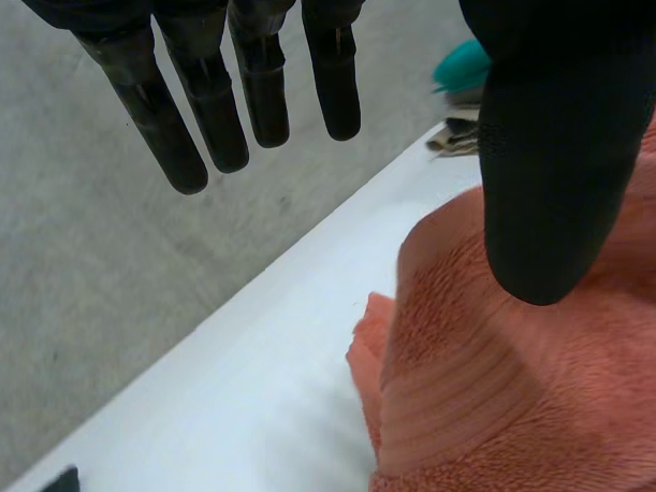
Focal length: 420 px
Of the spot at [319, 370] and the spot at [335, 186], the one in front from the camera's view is the spot at [319, 370].
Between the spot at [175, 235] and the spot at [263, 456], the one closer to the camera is the spot at [263, 456].
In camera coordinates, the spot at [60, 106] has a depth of 59.5 centimetres.
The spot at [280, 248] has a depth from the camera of 76.6 centimetres.
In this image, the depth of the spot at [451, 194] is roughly 53.6 centimetres.
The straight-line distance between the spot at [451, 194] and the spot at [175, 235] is 42.6 centimetres.
